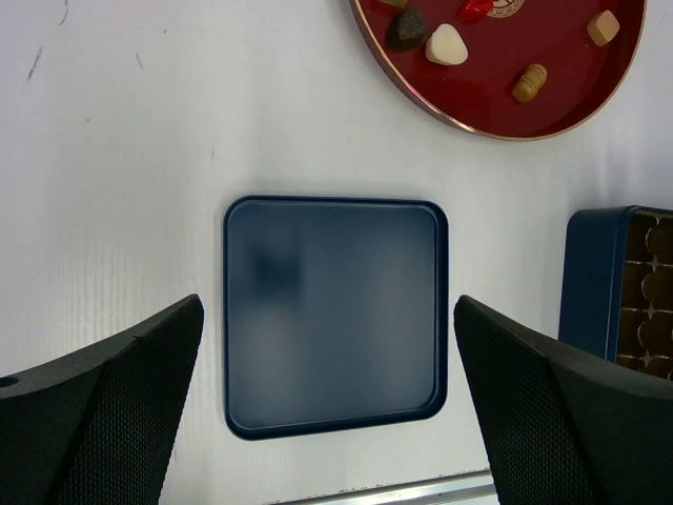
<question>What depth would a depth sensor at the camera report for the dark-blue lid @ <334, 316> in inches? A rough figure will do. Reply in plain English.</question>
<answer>13 inches.</answer>
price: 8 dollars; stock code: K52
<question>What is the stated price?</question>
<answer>The stated price is 8 dollars.</answer>
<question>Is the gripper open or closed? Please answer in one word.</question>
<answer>Open</answer>
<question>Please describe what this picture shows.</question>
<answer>The picture shows two dark gripper fingers above a white surface that holds a dark-blue square lid or tray, part of a red round tray or lid with several small items on it, and part of a dark-blue box with a brown divided interior.</answer>
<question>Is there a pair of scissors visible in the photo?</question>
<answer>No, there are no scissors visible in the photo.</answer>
